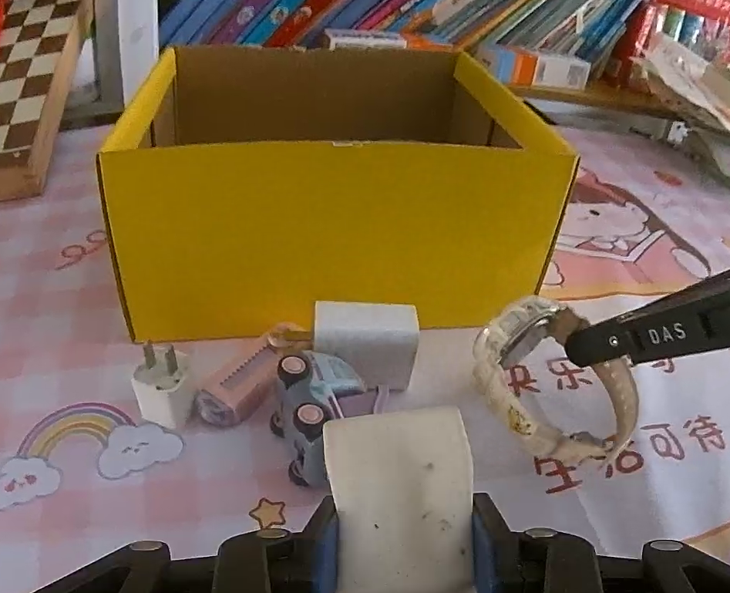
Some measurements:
- What's the depth to the point at 515,133? Report lengths in cm. Format: JSON
- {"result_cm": 34.7}
- Checking: how far is the point at 189,485 from my camera right now? Report lengths in cm. Format: JSON
- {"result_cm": 24.5}
- Say which is nearer to the lens: the point at 545,210 or the point at 361,19. Format: JSON
- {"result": "point at 545,210"}
